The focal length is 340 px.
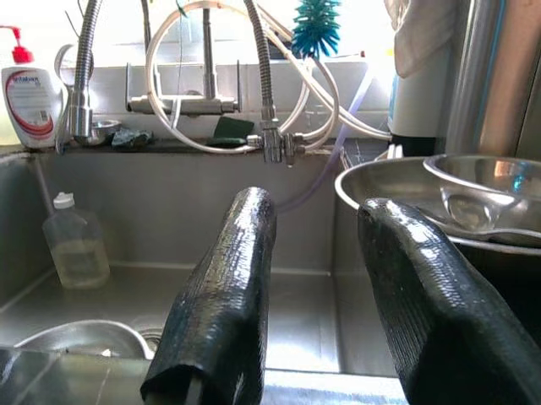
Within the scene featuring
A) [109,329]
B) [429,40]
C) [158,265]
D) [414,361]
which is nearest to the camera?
[414,361]

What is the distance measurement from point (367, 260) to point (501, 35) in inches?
12.07

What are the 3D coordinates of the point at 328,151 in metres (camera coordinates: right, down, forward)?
(0.091, -0.071, 0.518)

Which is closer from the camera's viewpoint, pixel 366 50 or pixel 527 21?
pixel 527 21

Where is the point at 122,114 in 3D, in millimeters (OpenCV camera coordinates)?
(-267, -149, 592)

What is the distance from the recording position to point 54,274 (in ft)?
1.992

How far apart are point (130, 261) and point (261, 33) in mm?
490

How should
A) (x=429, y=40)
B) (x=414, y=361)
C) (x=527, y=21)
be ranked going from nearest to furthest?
1. (x=414, y=361)
2. (x=527, y=21)
3. (x=429, y=40)

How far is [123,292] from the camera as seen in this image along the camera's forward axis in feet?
1.886

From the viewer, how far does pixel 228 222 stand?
0.078 m

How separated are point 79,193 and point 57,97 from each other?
170 mm

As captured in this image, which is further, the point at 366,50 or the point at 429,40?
the point at 366,50

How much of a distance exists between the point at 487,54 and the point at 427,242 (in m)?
0.315

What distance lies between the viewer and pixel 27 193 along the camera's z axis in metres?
0.564

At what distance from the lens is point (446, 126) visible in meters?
0.352

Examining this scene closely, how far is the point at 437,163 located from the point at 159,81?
17.80 inches

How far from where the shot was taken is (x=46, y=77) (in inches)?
21.54

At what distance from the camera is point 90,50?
0.376 m

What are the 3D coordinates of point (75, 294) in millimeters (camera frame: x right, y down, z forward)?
(-342, 172, 573)

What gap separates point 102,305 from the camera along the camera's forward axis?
21.51 inches

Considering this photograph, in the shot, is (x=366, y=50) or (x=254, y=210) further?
(x=366, y=50)

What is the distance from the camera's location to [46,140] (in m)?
0.566
